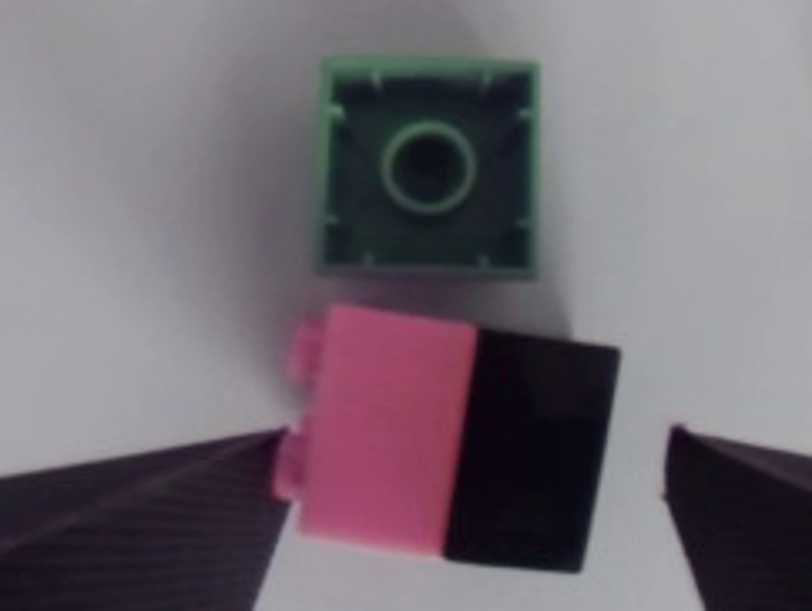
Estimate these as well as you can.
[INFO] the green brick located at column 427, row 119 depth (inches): 4
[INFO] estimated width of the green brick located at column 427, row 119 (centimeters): 3
